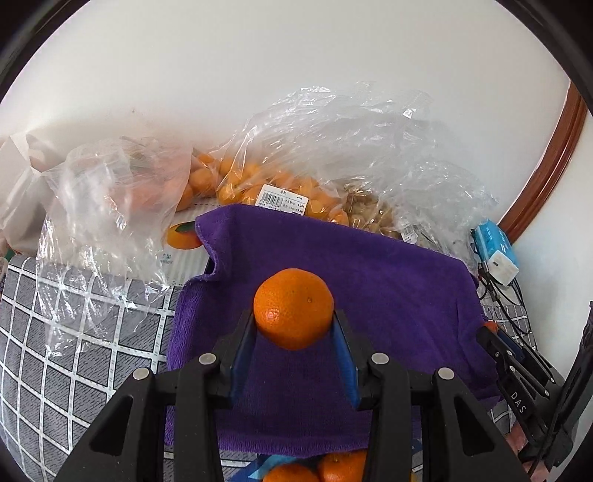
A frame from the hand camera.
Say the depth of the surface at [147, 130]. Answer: 0.248 m.
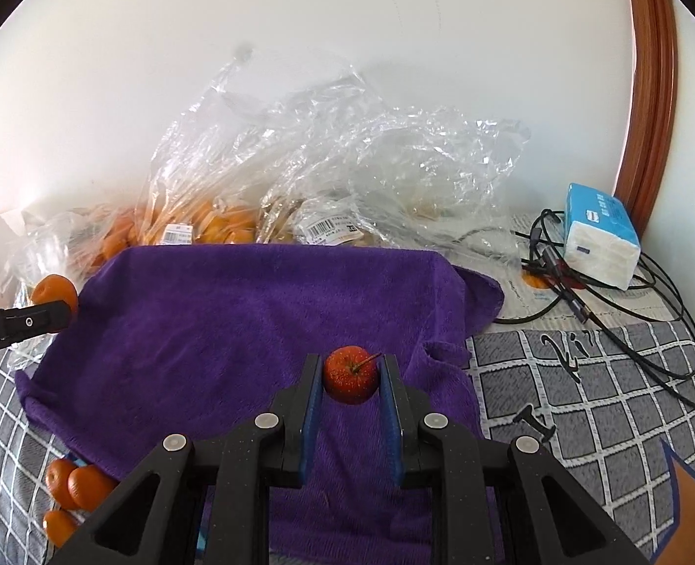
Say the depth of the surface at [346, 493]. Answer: 0.131 m.
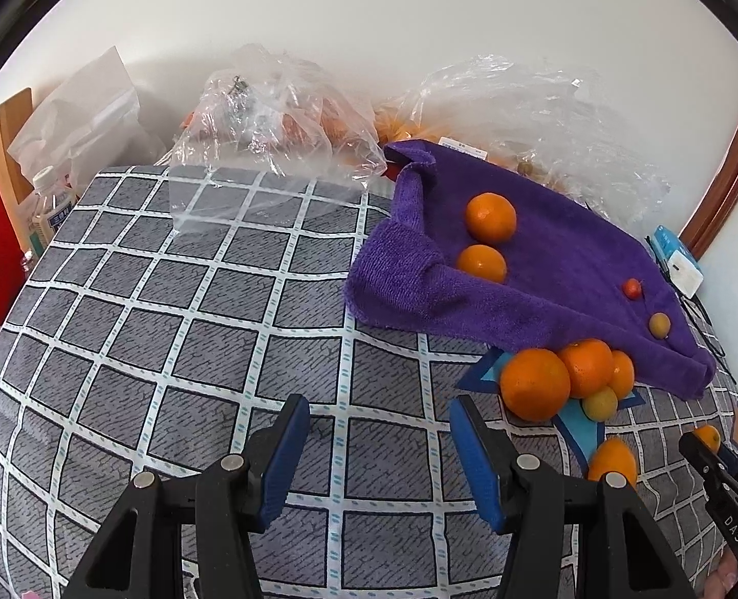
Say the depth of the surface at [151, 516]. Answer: 0.046 m.
